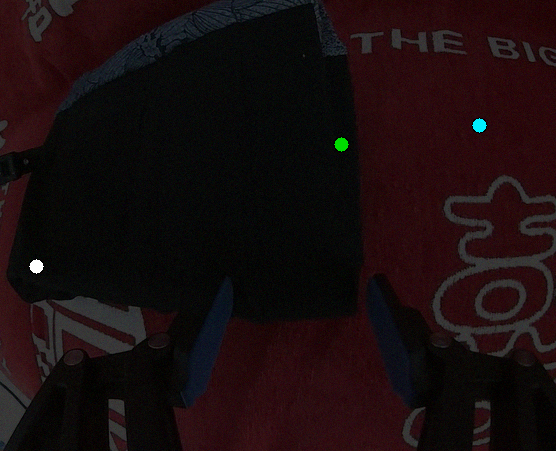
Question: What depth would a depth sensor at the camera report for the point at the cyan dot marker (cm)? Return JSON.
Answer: {"estimate_cm": 16.7}

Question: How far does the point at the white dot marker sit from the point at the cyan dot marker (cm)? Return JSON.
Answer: {"estimate_cm": 32.7}

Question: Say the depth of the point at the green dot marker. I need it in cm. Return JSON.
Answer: {"estimate_cm": 13.7}

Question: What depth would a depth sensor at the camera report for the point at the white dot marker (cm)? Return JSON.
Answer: {"estimate_cm": 17.3}

